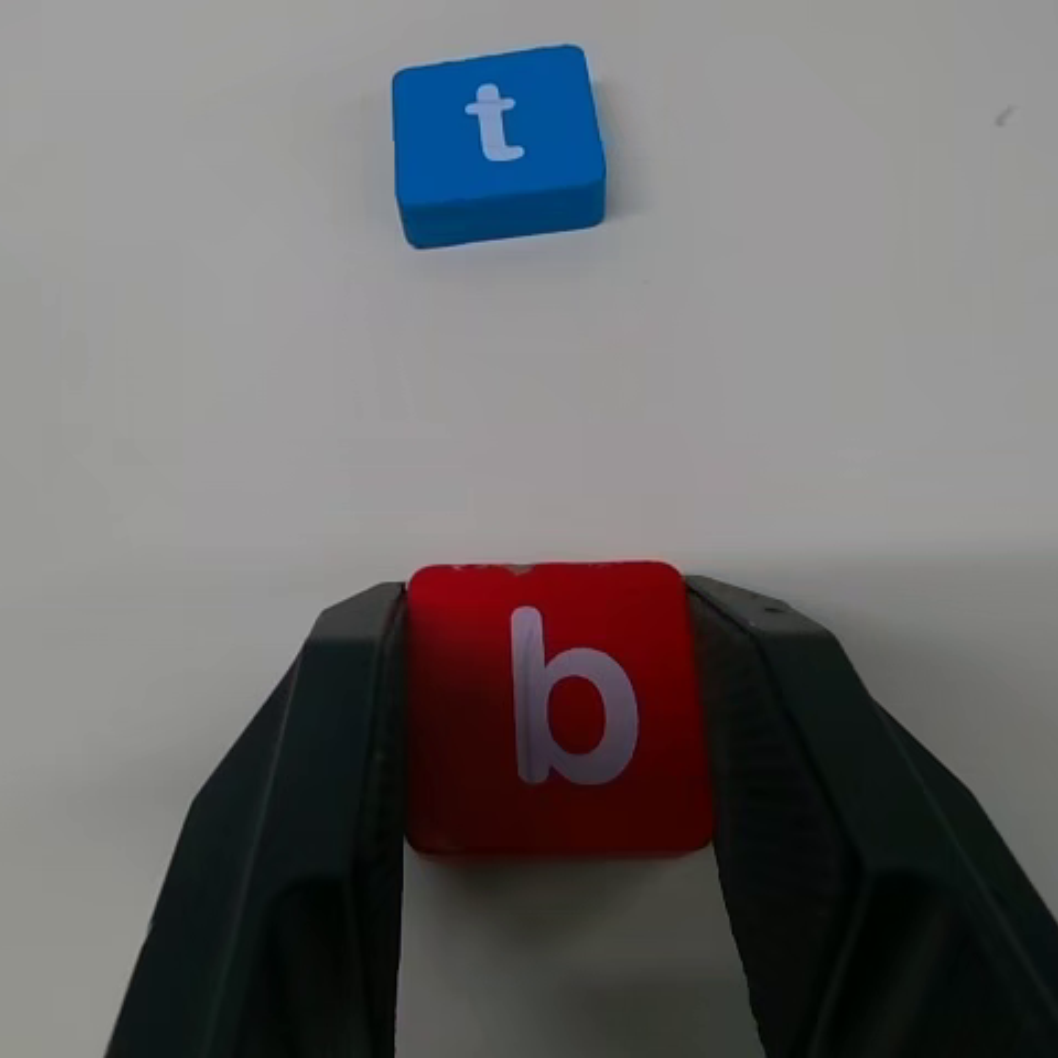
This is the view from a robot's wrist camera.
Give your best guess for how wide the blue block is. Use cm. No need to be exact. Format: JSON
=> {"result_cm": 3}
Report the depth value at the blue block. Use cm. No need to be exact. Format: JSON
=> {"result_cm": 13}
